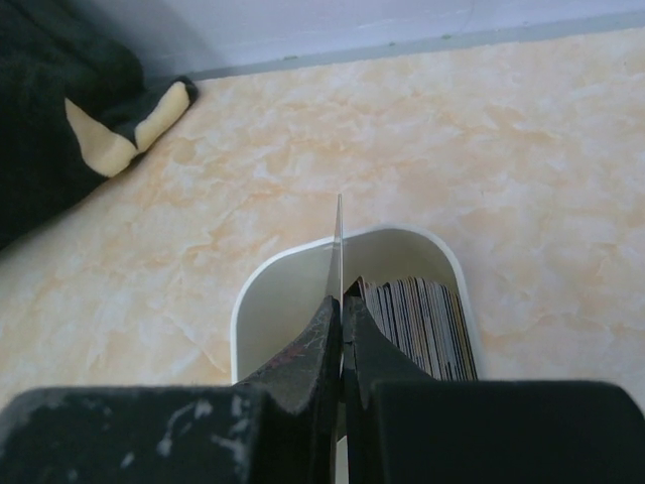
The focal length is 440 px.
Looking through the camera, the surface at (210, 245) is about 33.2 cm away.
The z-distance from the camera to the surface at (212, 134) is 38.3 cm.
Looking at the surface at (467, 339) and the surface at (1, 400), what sits nearer the lens is the surface at (467, 339).
Along the depth axis, the surface at (109, 45) lies beyond the surface at (386, 342) by 28.7 cm.
